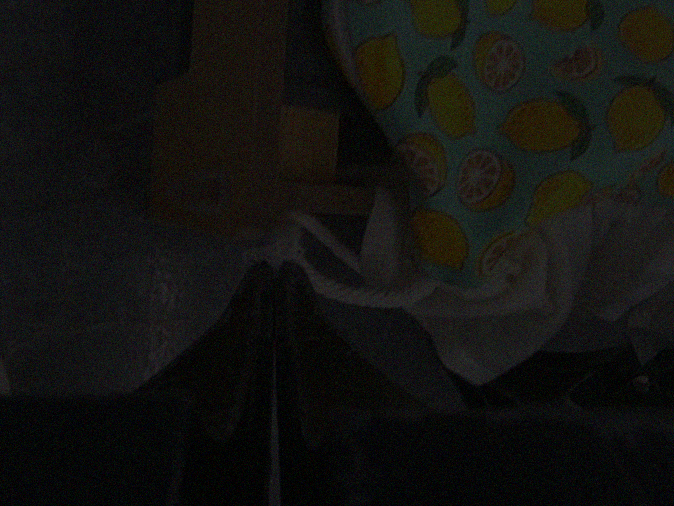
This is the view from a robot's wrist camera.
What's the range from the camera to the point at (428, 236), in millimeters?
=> 216 mm
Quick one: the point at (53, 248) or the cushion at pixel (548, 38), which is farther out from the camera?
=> the point at (53, 248)
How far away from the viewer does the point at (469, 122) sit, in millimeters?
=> 216 mm
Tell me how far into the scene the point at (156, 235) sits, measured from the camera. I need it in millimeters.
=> 298 mm
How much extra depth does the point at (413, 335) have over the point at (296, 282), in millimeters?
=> 248 mm
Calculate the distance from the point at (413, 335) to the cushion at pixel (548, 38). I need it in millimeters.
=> 195 mm
